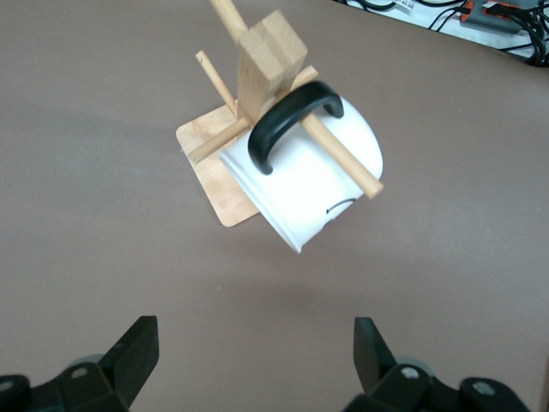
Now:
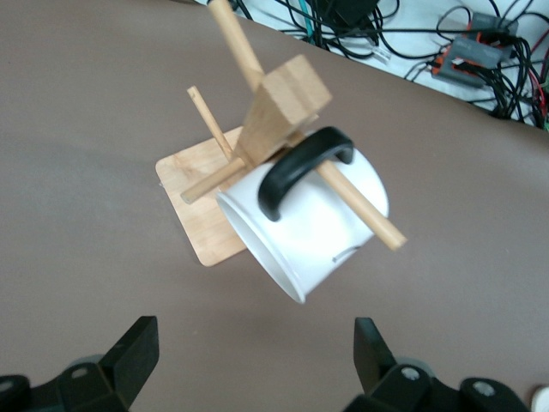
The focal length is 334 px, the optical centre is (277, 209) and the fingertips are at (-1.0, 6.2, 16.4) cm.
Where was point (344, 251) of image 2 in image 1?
[339, 202]
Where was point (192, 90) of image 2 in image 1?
[200, 55]
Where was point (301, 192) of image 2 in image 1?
[292, 146]
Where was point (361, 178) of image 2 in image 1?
[350, 131]
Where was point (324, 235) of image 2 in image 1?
[316, 188]
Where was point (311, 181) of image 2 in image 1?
[300, 135]
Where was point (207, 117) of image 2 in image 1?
[215, 80]
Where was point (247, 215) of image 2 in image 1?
[242, 170]
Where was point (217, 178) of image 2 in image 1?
[221, 138]
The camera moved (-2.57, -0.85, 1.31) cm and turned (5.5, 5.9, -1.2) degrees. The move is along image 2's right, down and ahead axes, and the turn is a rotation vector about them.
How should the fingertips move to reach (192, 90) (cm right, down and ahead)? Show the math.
Match in image 1: (200, 55)
Lens distortion: small
With the camera's turn undone = (200, 55) rotated by (-5.5, -5.9, 1.2) degrees = (169, 87)
Shift in x = 169 - 192 = -23 px
Pixels from centre = 169 - 277 = -108 px
Depth = (focal length * move right - pixels from centre * move ahead) / shift = (334 * (-2.57) - (-108) * 1.31) / (-23) = (-858.38 - (-141.48)) / (-23) = -716.9 / (-23) = 31.2 cm
Right of the camera = (x - centre x) * depth / focal length = (192 - 277) * 31.2 / 334 = -7.9 cm
Down from the camera = (y - centre y) * depth / focal length = (90 - 209) * 31.2 / 334 = -11.1 cm
Offset = (right, down, depth) - fingertips = (-7.9, -11.1, 31.2) - (-1.0, 6.2, 16.4) = (-6.9, -17.3, 14.8) cm
Between the fingers? no
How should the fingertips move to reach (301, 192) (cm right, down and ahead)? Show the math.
Match in image 1: (292, 146)
Lens distortion: small
With the camera's turn undone = (292, 146) rotated by (-5.5, -5.9, 1.2) degrees = (259, 179)
Shift in x = 259 - 301 = -42 px
Pixels from centre = 259 - 277 = -18 px
Depth = (focal length * move right - pixels from centre * move ahead) / shift = (334 * (-2.57) - (-18) * 1.31) / (-42) = (-858.38 - (-23.58)) / (-42) = -834.8 / (-42) = 19.9 cm
Right of the camera = (x - centre x) * depth / focal length = (301 - 277) * 19.9 / 334 = 1.4 cm
Down from the camera = (y - centre y) * depth / focal length = (192 - 209) * 19.9 / 334 = -1.0 cm
Offset = (right, down, depth) - fingertips = (1.4, -1.0, 19.9) - (-1.0, 6.2, 16.4) = (2.4, -7.2, 3.5) cm
Between the fingers? no
